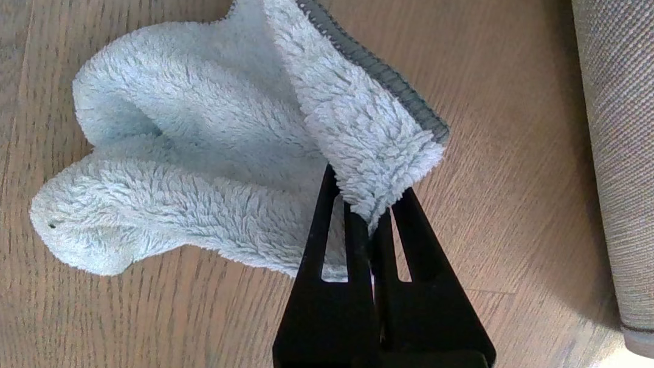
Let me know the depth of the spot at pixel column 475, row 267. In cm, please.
I'd say 30.6 centimetres.
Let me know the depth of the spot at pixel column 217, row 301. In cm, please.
I'd say 24.3 centimetres.
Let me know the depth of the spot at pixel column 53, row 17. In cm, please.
I'd say 17.8 centimetres.
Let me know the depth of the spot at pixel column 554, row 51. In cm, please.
I'd say 26.1 centimetres.
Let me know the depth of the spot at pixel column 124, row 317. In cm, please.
I'd say 23.0 centimetres.
